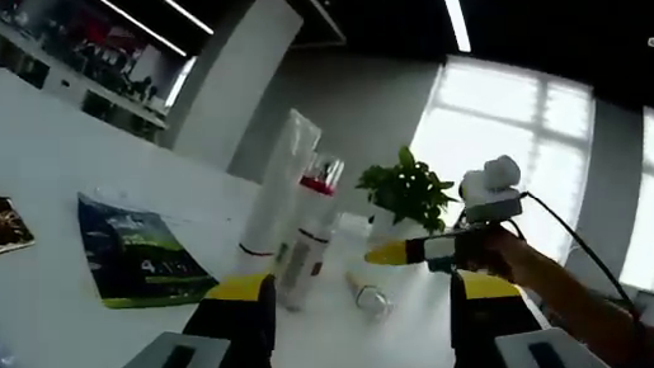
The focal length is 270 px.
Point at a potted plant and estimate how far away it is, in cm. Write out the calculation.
Pixel: (404, 190)
Opposite edges: (371, 202), (450, 181)
Apparent size = √((450 - 371)² + (202 - 181)²) = 82 px
Actual size ≈ 30.2 cm
Distance = focal length × actual size / apparent size = 270 × 30.2 / 82 = 99.4 cm
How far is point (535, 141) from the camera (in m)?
2.077
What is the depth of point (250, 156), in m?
3.036
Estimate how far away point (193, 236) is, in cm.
28.2
